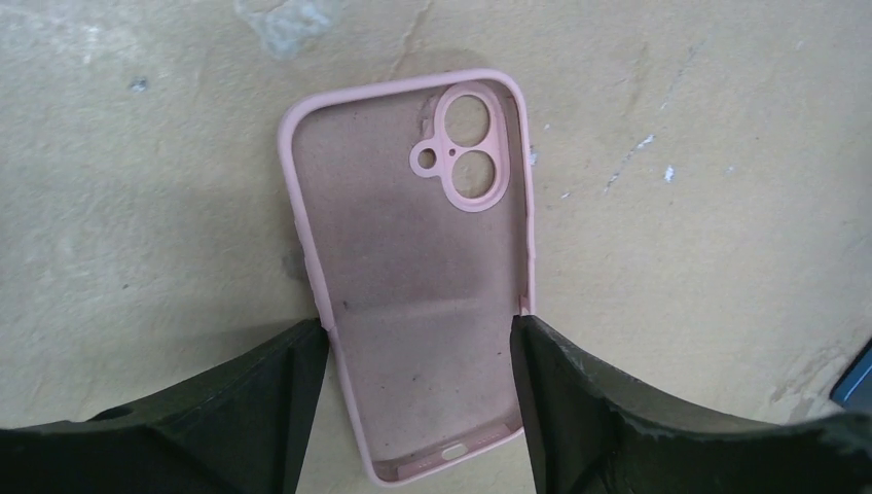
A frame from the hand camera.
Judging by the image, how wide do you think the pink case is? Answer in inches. 3.3
